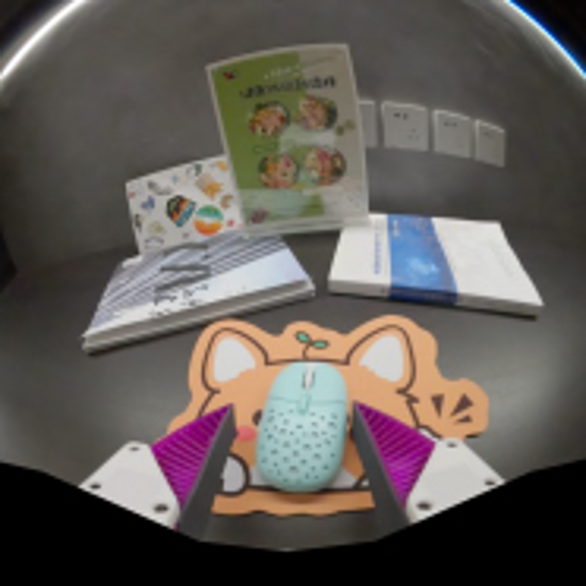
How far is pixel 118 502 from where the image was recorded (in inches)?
2.02

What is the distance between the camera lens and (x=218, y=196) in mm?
463

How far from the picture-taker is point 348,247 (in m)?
0.37

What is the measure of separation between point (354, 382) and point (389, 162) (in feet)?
1.33

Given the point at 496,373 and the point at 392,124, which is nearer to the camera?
the point at 496,373

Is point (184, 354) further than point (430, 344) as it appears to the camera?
Yes

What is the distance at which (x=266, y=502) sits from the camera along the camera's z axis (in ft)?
0.47

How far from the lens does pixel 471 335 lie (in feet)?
0.82

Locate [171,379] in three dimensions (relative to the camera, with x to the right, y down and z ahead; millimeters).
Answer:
(-118, 84, 241)

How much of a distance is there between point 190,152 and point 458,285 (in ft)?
1.59

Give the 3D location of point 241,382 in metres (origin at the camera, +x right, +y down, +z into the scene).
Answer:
(-0.045, 0.078, 0.230)

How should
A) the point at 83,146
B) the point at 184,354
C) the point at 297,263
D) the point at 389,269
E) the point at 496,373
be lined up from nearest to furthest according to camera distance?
1. the point at 496,373
2. the point at 184,354
3. the point at 389,269
4. the point at 297,263
5. the point at 83,146

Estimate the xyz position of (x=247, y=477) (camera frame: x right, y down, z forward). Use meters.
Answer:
(-0.031, 0.128, 0.159)

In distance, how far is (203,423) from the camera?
0.13m

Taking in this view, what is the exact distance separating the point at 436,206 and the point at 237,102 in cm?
41.5

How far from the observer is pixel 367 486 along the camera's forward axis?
0.15 meters

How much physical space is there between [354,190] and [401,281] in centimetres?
18.7

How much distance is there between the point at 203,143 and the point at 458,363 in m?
0.51

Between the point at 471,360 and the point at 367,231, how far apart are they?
9.93 inches

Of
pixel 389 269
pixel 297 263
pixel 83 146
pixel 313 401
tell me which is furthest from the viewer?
pixel 83 146

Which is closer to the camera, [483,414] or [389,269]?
[483,414]

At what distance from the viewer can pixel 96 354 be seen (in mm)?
272

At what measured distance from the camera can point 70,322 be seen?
33.0cm
